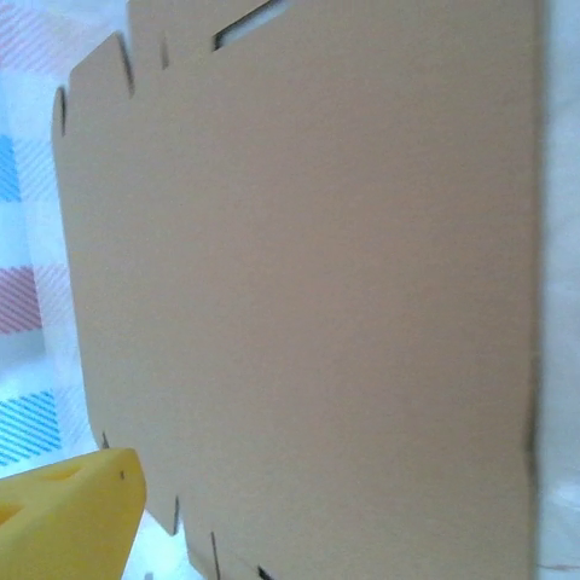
Query: Out of the cardboard seen at (x=299, y=202) and the slit seen at (x=235, y=35), which is closer to the end effector?
Result: The cardboard
